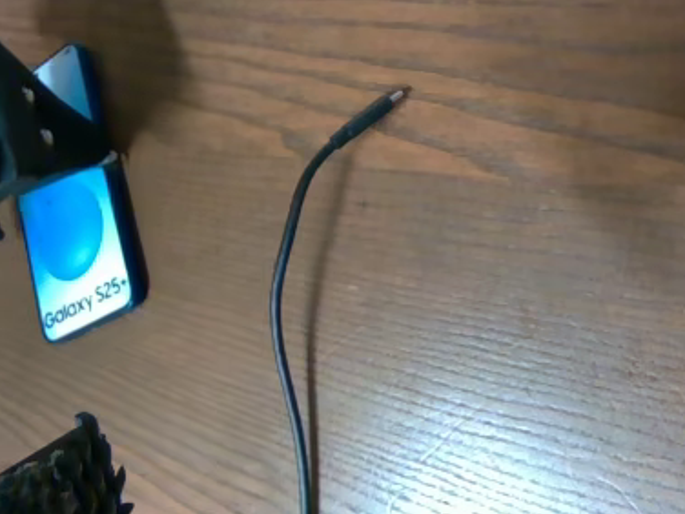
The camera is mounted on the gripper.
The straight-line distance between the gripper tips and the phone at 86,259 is 10.6 inches.
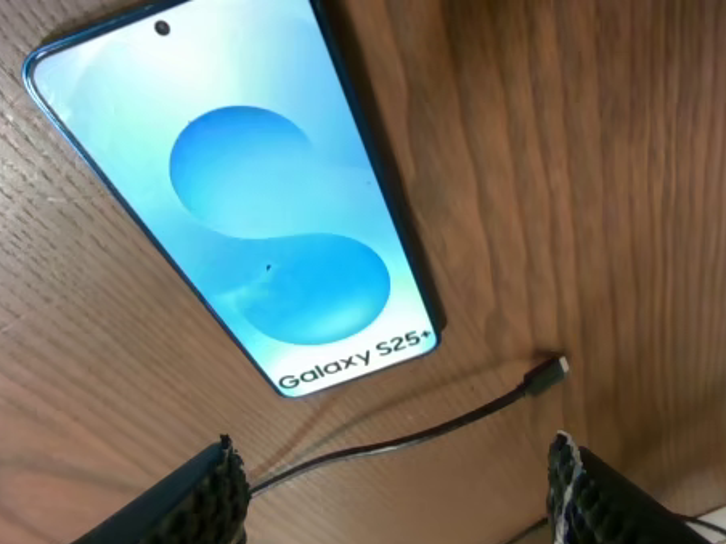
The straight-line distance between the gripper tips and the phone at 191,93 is 4.3 inches.
